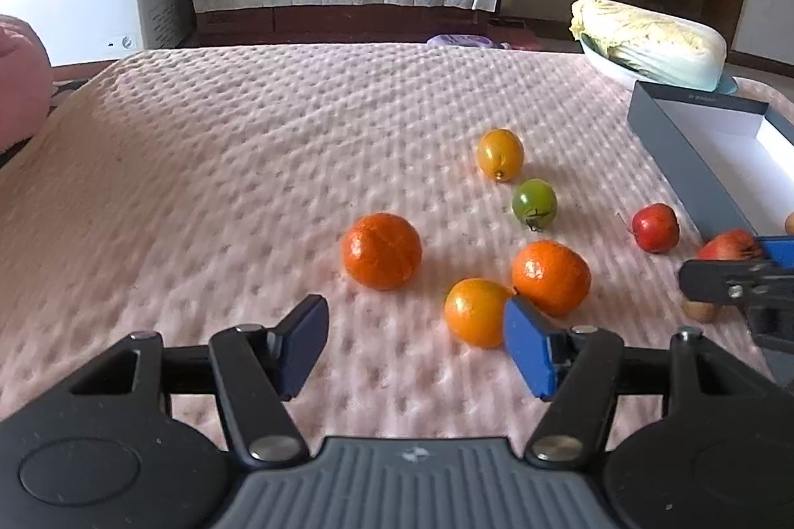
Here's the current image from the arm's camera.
### the green tomato seen at [534, 204], width
Roughly is fine.
I'd say 3 cm.

### The small red fruit seen at [655, 224] is how far from the yellow fruit seen at [473, 311]? Roughly is fine.
Around 13 cm.

